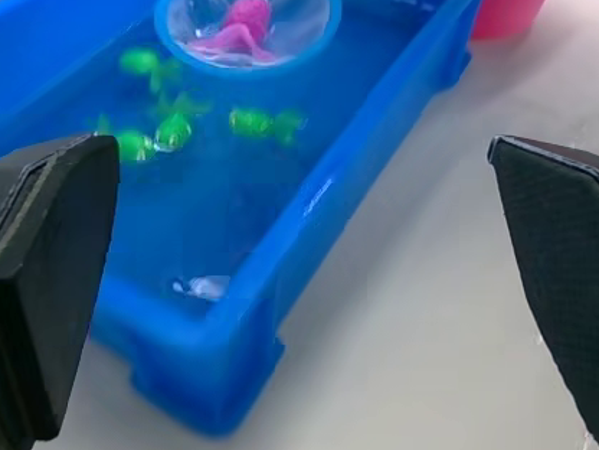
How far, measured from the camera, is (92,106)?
0.286 m

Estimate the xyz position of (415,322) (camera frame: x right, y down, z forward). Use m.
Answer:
(0.046, 0.038, 0.231)

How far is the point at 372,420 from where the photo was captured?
8.13 inches

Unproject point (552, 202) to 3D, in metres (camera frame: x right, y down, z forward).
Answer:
(0.036, -0.003, 0.082)

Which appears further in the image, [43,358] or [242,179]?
[242,179]

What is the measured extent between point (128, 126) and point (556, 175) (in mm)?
235

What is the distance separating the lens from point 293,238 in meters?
0.167

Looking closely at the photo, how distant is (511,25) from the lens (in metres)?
0.356

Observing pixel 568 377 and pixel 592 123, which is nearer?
pixel 568 377

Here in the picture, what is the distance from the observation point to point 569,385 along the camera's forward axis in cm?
8.1

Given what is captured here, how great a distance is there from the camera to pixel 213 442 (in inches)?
7.82

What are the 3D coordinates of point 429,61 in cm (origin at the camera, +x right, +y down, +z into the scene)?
(5.3, -6.7, 22.8)

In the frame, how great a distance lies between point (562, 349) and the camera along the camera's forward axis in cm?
8.2

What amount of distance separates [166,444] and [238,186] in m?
0.112

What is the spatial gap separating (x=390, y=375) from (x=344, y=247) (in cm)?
5.9

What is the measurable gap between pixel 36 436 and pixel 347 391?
0.511 feet

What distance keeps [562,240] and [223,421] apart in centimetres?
14.7

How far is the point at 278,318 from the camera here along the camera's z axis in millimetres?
222

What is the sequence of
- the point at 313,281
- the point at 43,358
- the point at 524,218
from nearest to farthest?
1. the point at 43,358
2. the point at 524,218
3. the point at 313,281

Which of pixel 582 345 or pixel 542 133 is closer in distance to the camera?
pixel 582 345

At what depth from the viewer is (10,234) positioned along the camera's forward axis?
0.060 metres

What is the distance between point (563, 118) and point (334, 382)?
8.20 inches

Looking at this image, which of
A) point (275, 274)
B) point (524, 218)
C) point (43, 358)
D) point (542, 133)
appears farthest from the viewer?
point (542, 133)
